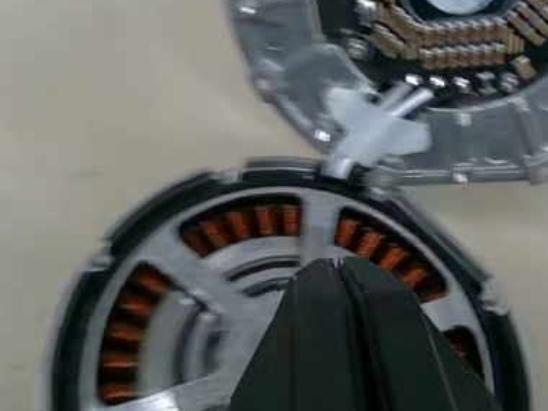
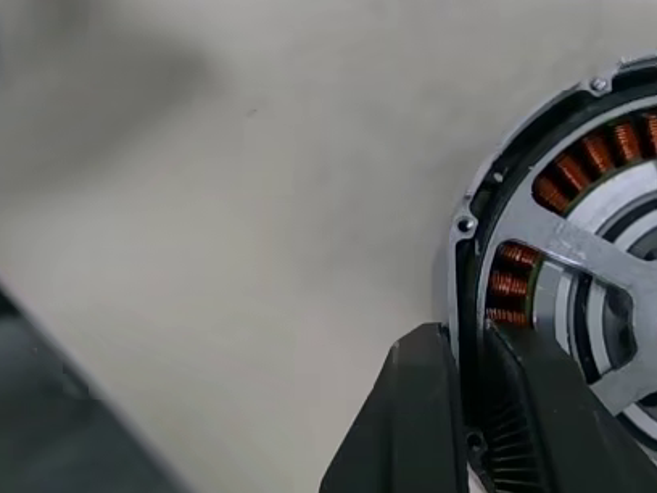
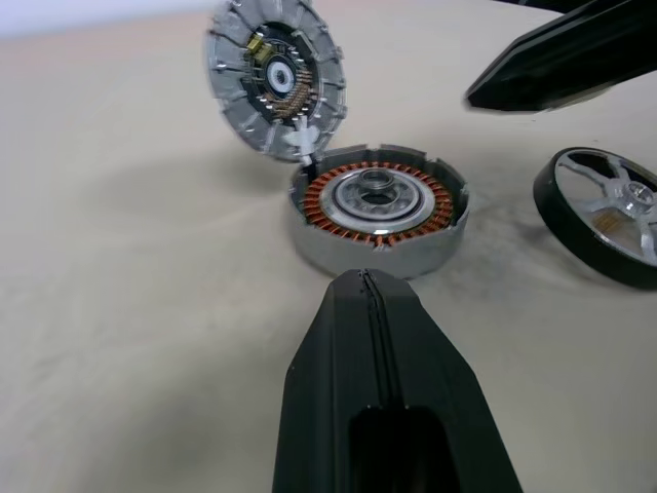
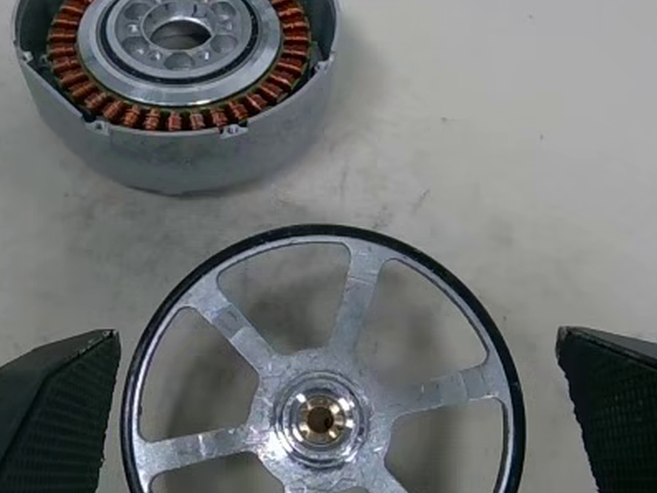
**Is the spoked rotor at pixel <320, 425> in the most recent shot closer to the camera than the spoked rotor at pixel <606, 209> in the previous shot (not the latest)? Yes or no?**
yes

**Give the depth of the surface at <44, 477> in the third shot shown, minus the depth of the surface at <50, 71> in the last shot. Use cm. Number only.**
-4.8

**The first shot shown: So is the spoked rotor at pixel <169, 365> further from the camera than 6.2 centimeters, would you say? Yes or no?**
yes

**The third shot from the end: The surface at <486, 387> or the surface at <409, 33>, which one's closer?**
surface at <486, 387>

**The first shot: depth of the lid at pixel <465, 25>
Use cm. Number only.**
11.7

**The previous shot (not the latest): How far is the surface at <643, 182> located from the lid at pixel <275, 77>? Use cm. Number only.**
21.4

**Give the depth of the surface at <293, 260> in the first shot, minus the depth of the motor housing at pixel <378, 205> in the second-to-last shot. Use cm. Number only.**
-9.0

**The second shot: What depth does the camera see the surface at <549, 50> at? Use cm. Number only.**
14.7

